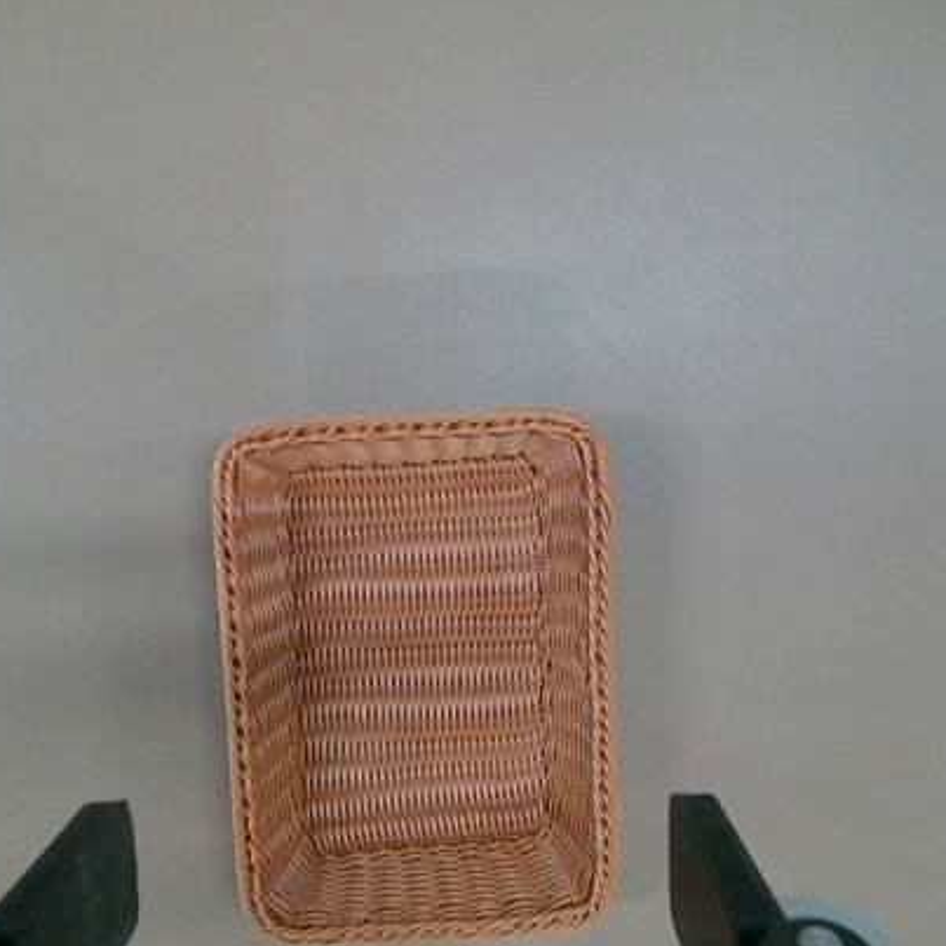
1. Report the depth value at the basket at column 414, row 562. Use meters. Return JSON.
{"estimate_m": 0.617}
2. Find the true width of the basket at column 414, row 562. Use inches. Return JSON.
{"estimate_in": 9.5}
